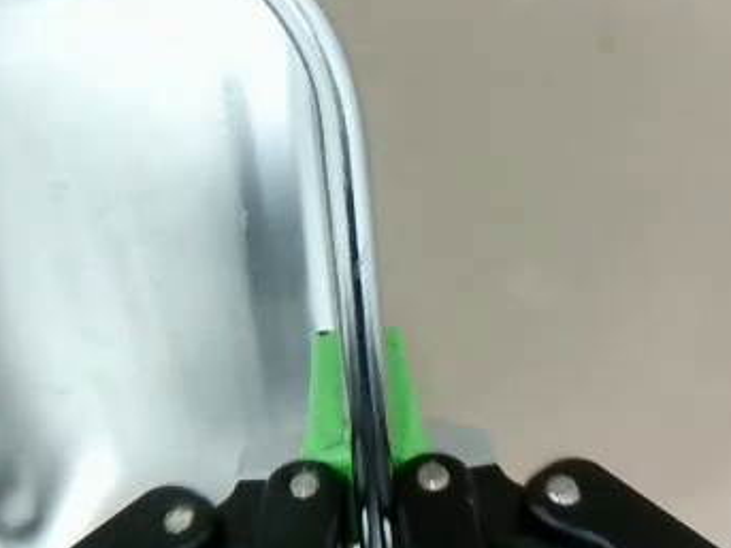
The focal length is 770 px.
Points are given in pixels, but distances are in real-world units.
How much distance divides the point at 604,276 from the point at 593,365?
0.043 metres

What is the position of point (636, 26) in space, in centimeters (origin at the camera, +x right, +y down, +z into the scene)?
(9.9, -8.8, 25.9)

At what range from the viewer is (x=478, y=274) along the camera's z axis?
315mm

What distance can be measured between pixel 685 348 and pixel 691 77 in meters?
0.115

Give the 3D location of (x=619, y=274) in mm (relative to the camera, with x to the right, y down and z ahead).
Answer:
(103, 1, 302)

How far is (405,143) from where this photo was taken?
297 millimetres

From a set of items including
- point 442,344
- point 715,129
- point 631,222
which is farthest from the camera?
point 442,344

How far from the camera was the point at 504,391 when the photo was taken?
337mm

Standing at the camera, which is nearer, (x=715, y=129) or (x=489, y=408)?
(x=715, y=129)

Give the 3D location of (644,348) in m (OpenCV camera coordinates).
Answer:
(0.118, 0.033, 0.313)

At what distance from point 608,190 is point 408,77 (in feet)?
0.292

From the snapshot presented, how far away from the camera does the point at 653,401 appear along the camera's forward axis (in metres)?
0.324

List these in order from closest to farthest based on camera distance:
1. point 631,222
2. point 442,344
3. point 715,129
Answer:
1. point 715,129
2. point 631,222
3. point 442,344

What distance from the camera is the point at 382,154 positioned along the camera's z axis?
11.84 inches

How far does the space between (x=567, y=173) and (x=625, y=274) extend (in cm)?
4.9

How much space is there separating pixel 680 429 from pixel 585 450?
0.045m

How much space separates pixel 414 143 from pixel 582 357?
0.382 ft

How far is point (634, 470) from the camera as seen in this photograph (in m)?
0.341

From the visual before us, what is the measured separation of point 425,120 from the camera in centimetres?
29.1

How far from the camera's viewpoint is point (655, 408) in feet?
1.065

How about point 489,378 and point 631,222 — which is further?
point 489,378

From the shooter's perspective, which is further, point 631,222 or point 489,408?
point 489,408

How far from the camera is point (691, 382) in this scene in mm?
316
